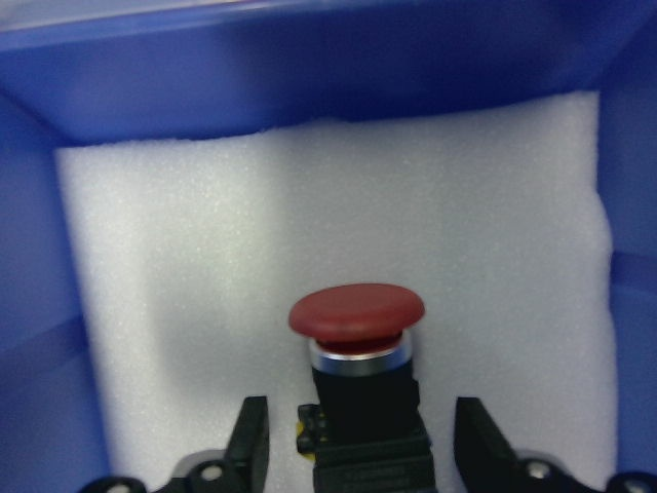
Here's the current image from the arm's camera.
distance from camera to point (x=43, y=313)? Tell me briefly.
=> Looks like 13.5 cm.
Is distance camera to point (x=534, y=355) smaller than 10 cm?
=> nope
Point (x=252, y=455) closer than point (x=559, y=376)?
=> yep
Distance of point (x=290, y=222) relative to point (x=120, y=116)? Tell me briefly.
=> Estimated: 5.9 cm.
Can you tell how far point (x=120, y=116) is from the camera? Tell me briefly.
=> Somewhere near 14.1 cm.
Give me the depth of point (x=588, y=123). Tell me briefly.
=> About 15.2 cm from the camera.
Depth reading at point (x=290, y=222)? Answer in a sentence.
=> It's about 15.4 cm away.
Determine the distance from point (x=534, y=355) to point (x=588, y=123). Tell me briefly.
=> About 7.8 cm apart.
